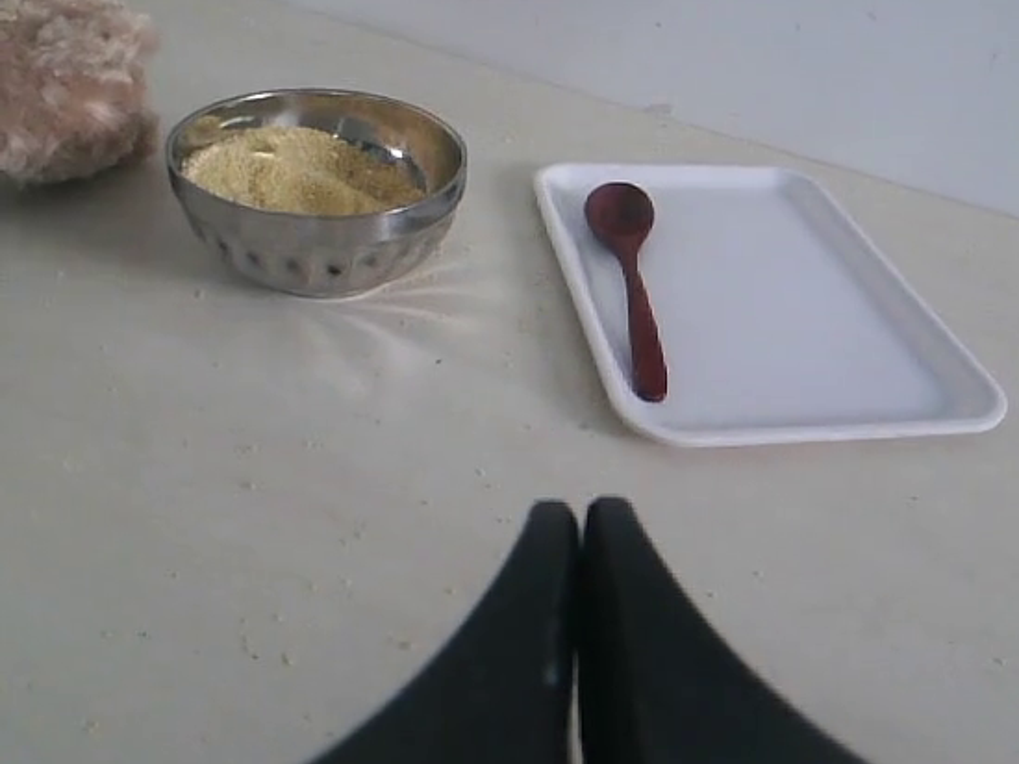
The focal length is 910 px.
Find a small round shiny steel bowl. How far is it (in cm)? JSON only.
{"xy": [310, 256], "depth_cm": 39.9}
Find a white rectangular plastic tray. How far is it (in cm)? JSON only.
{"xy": [797, 340], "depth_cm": 47.5}
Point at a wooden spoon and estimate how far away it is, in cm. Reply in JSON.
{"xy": [619, 212], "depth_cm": 53.5}
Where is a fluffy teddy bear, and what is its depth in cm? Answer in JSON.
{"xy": [76, 117], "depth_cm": 44.8}
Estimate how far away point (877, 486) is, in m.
0.394
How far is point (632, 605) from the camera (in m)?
0.088
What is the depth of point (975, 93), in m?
0.596
